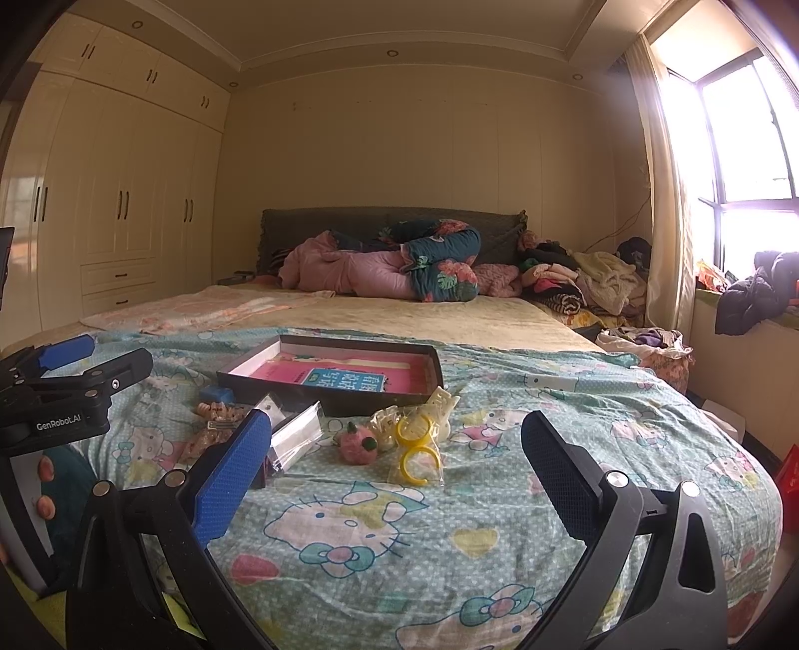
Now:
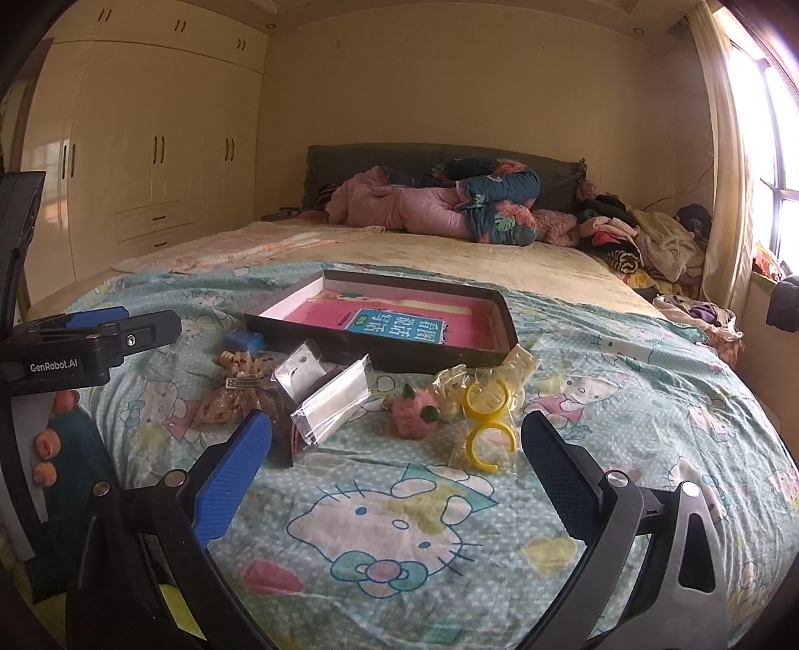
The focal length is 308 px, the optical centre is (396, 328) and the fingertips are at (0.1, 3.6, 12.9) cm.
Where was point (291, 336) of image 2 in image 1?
[255, 391]
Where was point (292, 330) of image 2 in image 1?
[257, 385]
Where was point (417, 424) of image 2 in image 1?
[360, 452]
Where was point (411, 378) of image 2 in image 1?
[355, 420]
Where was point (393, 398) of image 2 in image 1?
[340, 434]
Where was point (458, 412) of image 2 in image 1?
[393, 443]
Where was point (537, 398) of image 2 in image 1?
[462, 429]
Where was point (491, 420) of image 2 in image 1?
[418, 445]
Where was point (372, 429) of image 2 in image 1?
[326, 459]
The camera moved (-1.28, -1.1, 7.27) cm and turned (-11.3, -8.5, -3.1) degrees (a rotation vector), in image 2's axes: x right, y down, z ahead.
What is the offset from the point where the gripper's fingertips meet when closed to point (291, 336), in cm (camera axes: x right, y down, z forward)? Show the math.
Match in image 1: (255, 391)
Lens distortion: too large to triangulate
Depth by eye ≈ 31.4 cm
Right of the camera ≈ -11.2 cm
Down from the camera ≈ 0.9 cm
From the fingertips = (right, down, depth) - fingertips = (-11.2, 0.9, 31.4) - (0.1, 3.6, 12.9) = (-11.3, -2.7, 18.5) cm
Would closing now pinch that exact spot? no
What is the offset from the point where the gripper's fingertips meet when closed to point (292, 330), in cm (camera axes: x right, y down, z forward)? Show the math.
Match in image 1: (257, 385)
Lens distortion: too large to triangulate
Depth by eye ≈ 31.1 cm
Right of the camera ≈ -10.9 cm
Down from the camera ≈ 0.2 cm
From the fingertips = (right, down, depth) - fingertips = (-10.9, 0.2, 31.1) - (0.1, 3.6, 12.9) = (-11.0, -3.4, 18.2) cm
Would closing now pinch that exact spot? no
